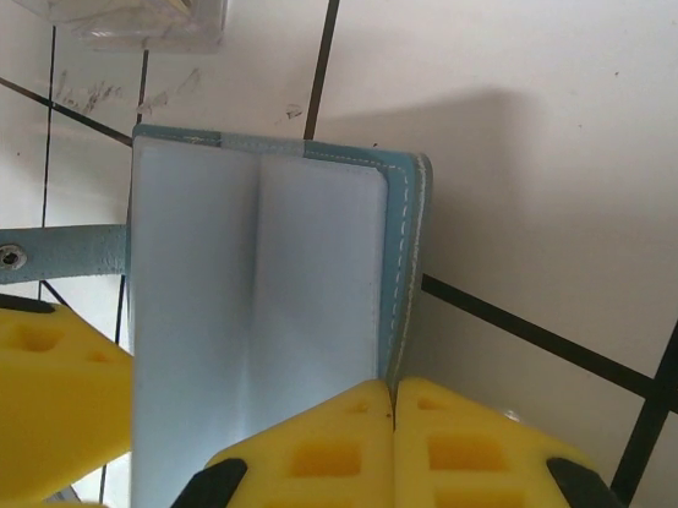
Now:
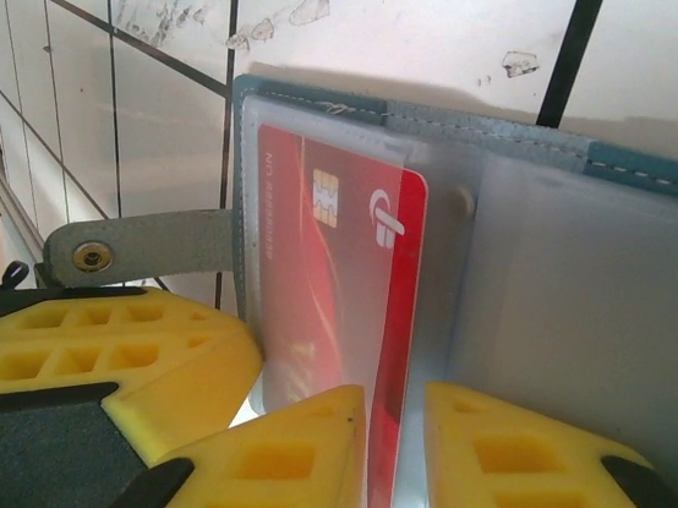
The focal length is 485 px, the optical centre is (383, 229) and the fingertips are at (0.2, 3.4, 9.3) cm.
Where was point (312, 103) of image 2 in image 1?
[180, 138]
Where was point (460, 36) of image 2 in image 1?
[266, 97]
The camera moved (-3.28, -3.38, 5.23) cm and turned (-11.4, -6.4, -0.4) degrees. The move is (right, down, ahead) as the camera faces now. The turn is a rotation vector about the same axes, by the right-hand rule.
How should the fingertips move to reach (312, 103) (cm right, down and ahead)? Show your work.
In image 1: (180, 138)
Lens distortion: small
Corrected for the turn = (180, 138) rotated by (11.4, 6.4, 0.4) degrees = (232, 37)
Shift in x = 232 - 312 = -80 px
Pixels from centre = 232 - 383 = -151 px
Depth = (focal length * move right - pixels from centre * move ahead) / shift = (485 * (-3.28) - (-151) * 5.23) / (-80) = (-1590.8 - (-789.73)) / (-80) = -801.07 / (-80) = 10.0 cm
Right of the camera = (x - centre x) * depth / focal length = (312 - 383) * 10.0 / 485 = -1.5 cm
Down from the camera = (y - centre y) * depth / focal length = (103 - 229) * 10.0 / 485 = -2.6 cm
Offset = (right, down, depth) - fingertips = (-1.5, -2.6, 10.0) - (0.2, 3.4, 9.3) = (-1.7, -6.0, 0.7) cm
Between the fingers? no
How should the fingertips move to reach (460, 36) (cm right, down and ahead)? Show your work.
In image 1: (266, 97)
Lens distortion: small
Corrected for the turn = (266, 97) rotated by (11.4, 6.4, 0.4) degrees = (317, -11)
Shift in x = 317 - 460 = -143 px
Pixels from centre = 317 - 383 = -66 px
Depth = (focal length * move right - pixels from centre * move ahead) / shift = (485 * (-3.28) - (-66) * 5.23) / (-143) = (-1590.8 - (-345.18)) / (-143) = -1245.62 / (-143) = 8.7 cm
Right of the camera = (x - centre x) * depth / focal length = (460 - 383) * 8.7 / 485 = 1.4 cm
Down from the camera = (y - centre y) * depth / focal length = (36 - 229) * 8.7 / 485 = -3.5 cm
Offset = (right, down, depth) - fingertips = (1.4, -3.5, 8.7) - (0.2, 3.4, 9.3) = (1.2, -6.9, -0.6) cm
Between the fingers? no
